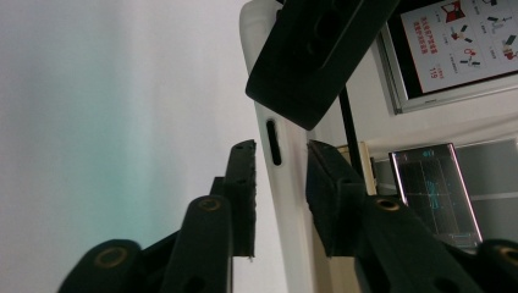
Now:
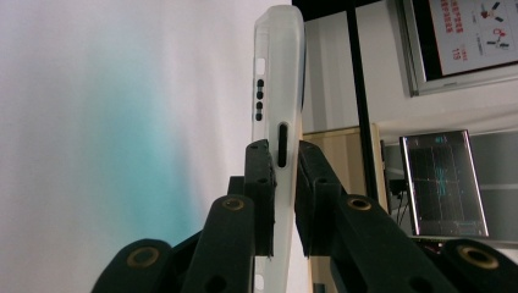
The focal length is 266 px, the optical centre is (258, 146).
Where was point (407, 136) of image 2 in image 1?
[396, 151]
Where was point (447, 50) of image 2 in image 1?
[425, 70]
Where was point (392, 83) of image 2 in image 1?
[377, 102]
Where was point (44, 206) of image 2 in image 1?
[52, 261]
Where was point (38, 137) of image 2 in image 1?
[47, 200]
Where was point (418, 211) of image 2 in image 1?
hidden
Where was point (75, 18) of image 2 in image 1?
[77, 92]
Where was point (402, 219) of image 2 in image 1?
hidden
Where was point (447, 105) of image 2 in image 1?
[430, 121]
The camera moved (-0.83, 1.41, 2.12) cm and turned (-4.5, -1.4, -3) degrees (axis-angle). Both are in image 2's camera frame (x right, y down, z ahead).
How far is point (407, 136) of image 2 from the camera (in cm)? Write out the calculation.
Same point in image 1: (396, 151)
Lens distortion: small
With the camera's turn undone = (396, 151) rotated by (4.5, 1.4, 3) degrees = (405, 138)
Parallax in x = 405 - 407 = -2 px, too small to triangulate
Estimated depth ~ 164.4 cm
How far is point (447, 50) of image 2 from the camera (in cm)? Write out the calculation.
Same point in image 1: (425, 70)
Lens distortion: small
With the camera's turn undone = (425, 70) rotated by (4.5, 1.4, 3) degrees = (443, 55)
Parallax in y = 55 - 50 = 5 px, too small to triangulate
Estimated depth ~ 125.3 cm
